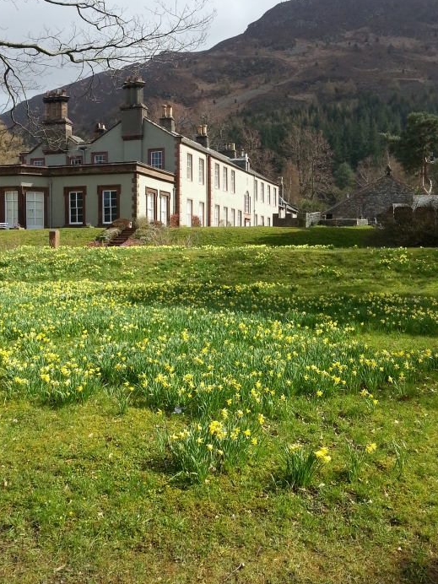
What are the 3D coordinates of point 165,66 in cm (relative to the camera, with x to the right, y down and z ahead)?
(-100, -426, 957)

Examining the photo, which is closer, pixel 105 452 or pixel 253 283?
pixel 105 452

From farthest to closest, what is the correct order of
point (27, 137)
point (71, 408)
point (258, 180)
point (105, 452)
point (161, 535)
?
point (258, 180), point (27, 137), point (71, 408), point (105, 452), point (161, 535)

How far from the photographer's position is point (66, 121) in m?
45.8

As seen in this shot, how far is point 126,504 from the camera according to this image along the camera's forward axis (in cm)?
346

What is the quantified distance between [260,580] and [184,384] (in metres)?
2.40

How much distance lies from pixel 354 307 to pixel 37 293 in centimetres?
717

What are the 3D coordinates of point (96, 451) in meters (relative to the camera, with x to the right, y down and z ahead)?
(-0.97, 1.25, 4.06)

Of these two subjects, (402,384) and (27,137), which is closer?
(402,384)

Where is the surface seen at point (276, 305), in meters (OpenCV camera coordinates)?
(1.21, 0.27, 10.92)

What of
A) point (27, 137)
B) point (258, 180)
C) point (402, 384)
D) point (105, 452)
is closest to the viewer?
point (105, 452)

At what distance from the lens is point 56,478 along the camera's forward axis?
12.2 ft

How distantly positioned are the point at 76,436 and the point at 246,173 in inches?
2027

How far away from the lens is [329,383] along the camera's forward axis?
18.1ft

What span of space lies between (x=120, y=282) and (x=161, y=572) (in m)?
13.1

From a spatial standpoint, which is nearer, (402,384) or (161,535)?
(161,535)

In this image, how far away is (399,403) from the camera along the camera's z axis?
17.5 ft

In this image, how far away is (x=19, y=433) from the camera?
432 centimetres

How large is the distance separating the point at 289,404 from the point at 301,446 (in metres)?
1.13

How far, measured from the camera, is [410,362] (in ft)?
20.9

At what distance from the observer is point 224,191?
48258 millimetres

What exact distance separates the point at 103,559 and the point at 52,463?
1.07 m

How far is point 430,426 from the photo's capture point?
4.81 meters
